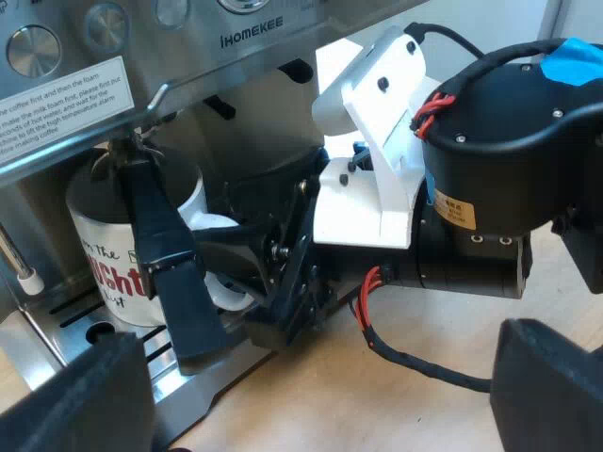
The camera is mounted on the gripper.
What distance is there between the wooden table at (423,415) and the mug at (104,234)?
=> Roughly 24.7 cm.
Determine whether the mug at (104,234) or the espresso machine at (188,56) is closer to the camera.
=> The closer one is the espresso machine.
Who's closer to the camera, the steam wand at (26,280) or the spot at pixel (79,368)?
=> The spot at pixel (79,368), I think.
